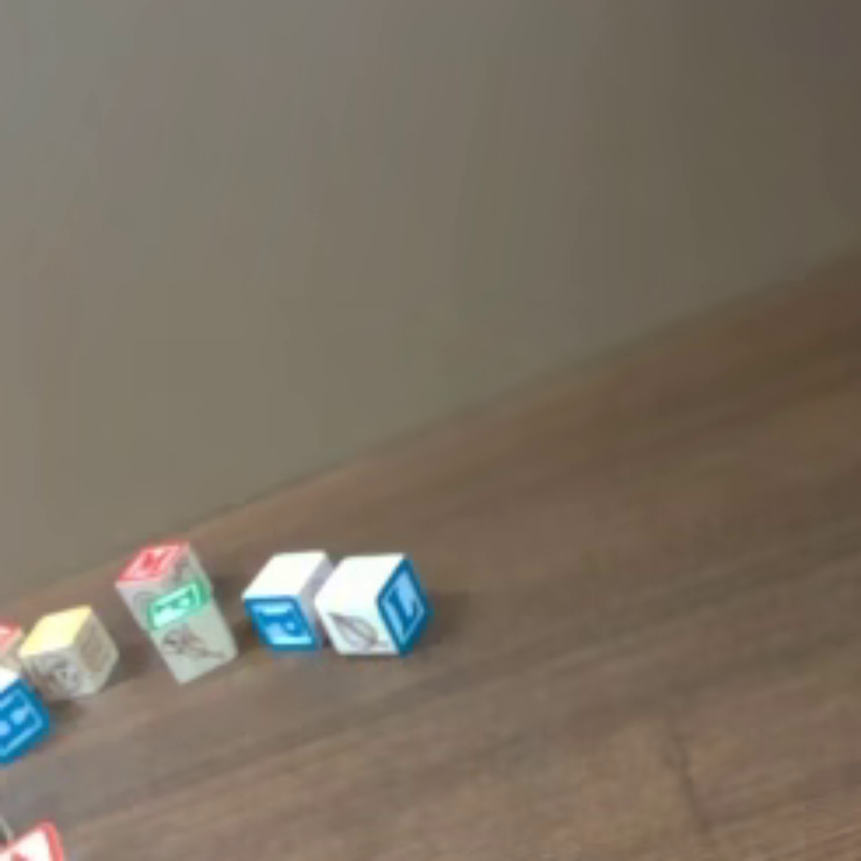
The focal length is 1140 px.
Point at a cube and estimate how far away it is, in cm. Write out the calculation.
Location: (376, 607)
Endpoints: (316, 603), (428, 603)
Size in the image = 428 - 316 = 112 px
Real size ~ 4.5 cm
Distance from the camera = focal length * real size / size in the image = 1140 * 4.5 / 112 = 45.8 cm
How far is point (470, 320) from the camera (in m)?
0.612
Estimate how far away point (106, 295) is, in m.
0.593
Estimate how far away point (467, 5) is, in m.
0.544
